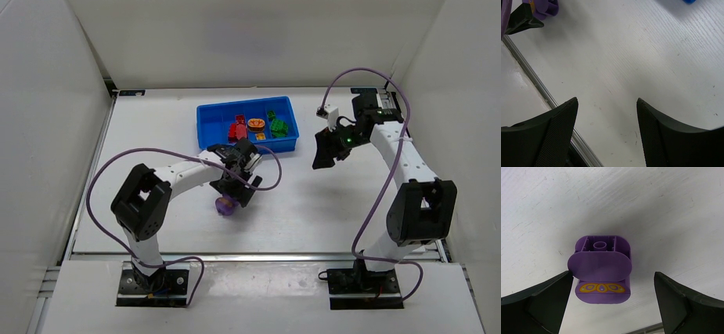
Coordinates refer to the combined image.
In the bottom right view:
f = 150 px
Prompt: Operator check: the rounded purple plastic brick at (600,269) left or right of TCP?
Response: left

